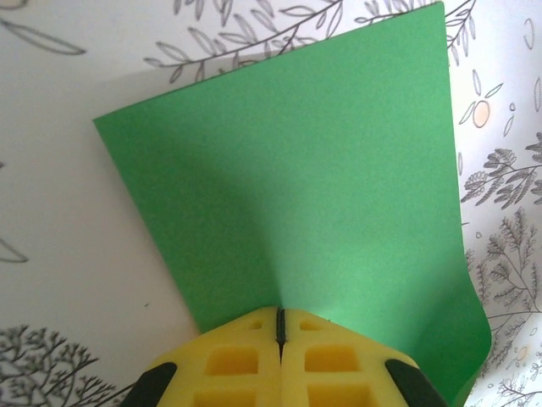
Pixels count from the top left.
Is the sheet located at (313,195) less than 2 cm from the gripper's fingertips? no
